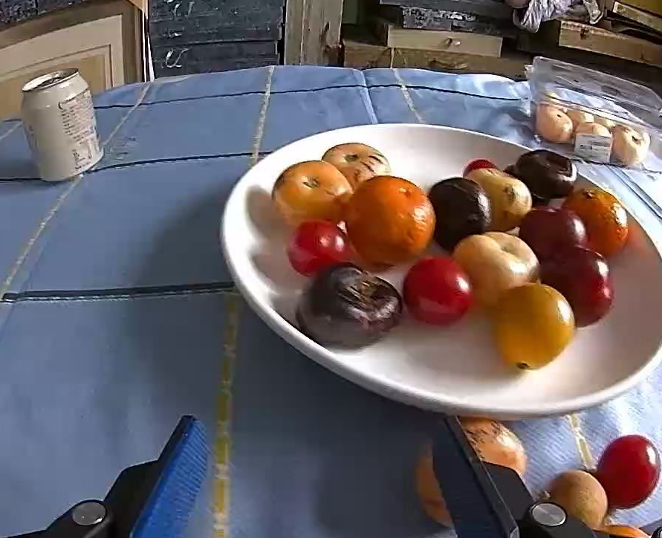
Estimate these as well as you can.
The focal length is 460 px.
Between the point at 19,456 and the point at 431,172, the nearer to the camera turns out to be the point at 19,456.
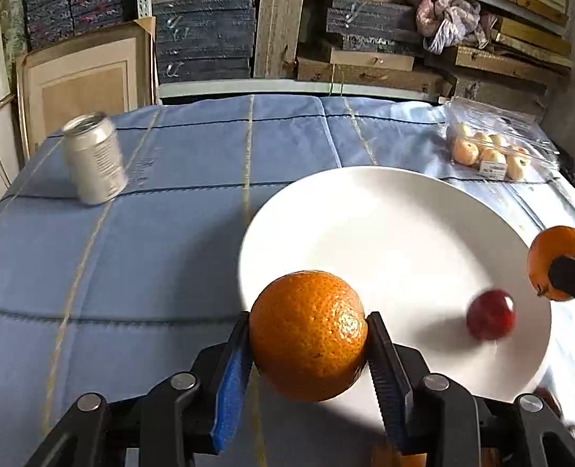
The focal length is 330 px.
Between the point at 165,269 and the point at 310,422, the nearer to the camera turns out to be the point at 310,422.
